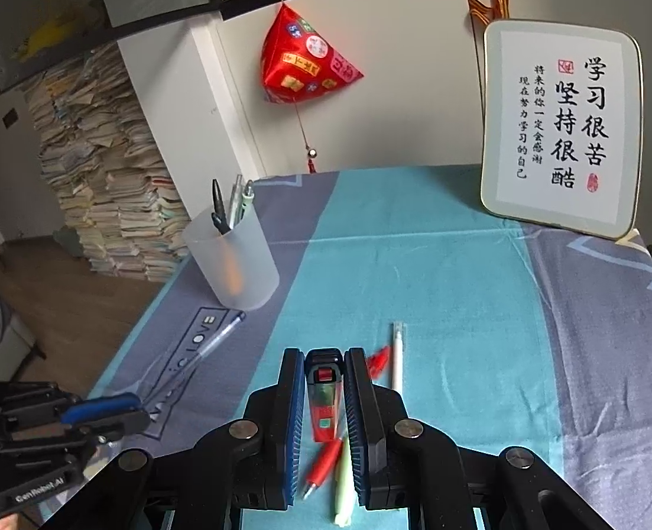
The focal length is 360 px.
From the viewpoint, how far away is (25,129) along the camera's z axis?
155.3cm

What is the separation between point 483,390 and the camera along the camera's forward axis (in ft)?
0.796

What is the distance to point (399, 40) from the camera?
581 mm

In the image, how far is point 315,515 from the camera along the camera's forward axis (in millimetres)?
199

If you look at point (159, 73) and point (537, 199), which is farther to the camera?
point (159, 73)

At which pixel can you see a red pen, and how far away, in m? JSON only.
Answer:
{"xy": [326, 461], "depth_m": 0.221}

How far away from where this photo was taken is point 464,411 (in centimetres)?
23.3

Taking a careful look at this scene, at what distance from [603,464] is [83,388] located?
1374 mm

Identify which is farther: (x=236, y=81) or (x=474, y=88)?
(x=236, y=81)

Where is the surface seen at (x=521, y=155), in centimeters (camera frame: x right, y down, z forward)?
(22.1, -12.4, 35.7)

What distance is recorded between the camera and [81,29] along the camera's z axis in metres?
0.934

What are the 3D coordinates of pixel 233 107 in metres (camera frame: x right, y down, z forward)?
(-0.211, -0.360, 0.763)

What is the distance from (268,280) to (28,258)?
2849mm

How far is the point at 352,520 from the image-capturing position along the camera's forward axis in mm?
191

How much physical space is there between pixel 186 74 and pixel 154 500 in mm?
818

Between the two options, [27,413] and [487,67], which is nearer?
[27,413]

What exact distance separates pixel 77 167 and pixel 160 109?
68.0 centimetres

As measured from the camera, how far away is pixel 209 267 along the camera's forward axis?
1.117ft
